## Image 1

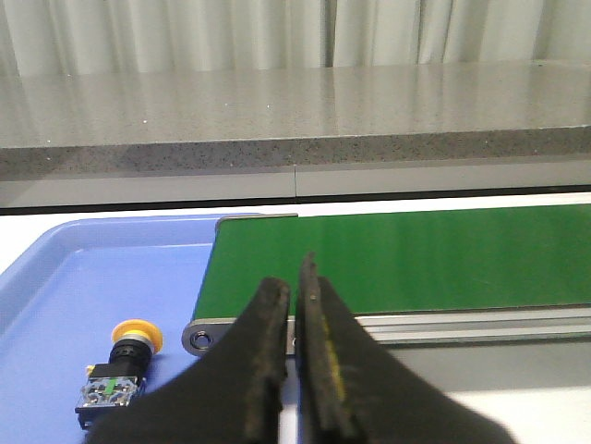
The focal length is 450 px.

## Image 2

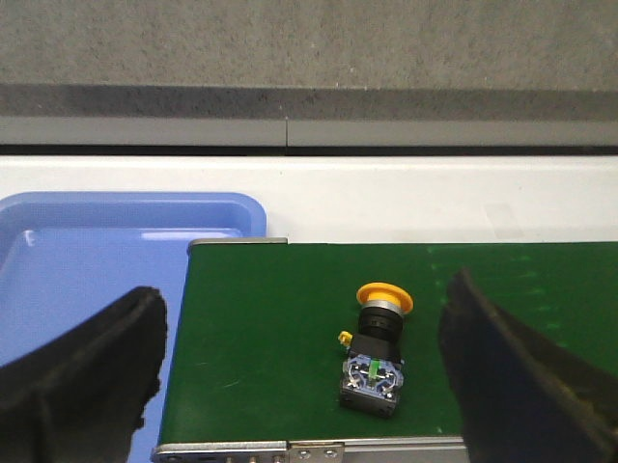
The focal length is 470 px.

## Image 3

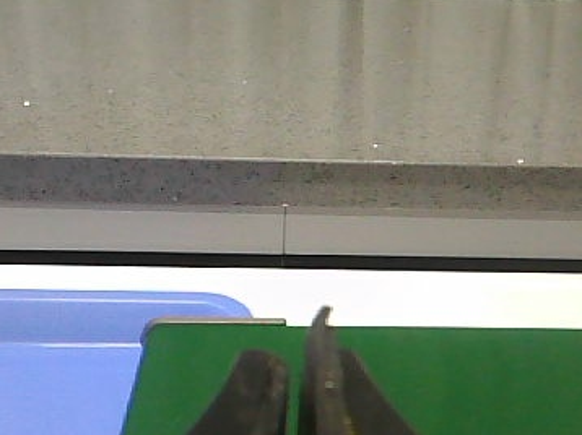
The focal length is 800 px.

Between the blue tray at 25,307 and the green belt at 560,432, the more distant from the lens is the blue tray.
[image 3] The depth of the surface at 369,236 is 631 mm.
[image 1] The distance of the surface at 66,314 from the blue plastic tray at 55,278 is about 72 mm.
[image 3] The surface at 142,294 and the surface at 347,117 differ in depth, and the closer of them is the surface at 142,294.
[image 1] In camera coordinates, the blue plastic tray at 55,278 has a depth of 474 mm.
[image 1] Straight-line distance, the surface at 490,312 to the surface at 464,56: 1000 mm.
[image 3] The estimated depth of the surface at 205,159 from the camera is 594 mm.
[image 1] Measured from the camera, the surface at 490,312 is 299 mm away.
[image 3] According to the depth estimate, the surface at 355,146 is 624 mm from the camera.
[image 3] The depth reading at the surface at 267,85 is 763 mm.
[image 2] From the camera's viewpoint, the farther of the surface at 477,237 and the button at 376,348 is the surface at 477,237.
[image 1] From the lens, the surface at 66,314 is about 419 mm away.
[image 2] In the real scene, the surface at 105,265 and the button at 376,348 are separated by 271 mm, point to point.
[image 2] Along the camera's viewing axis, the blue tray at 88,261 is 441 mm out.
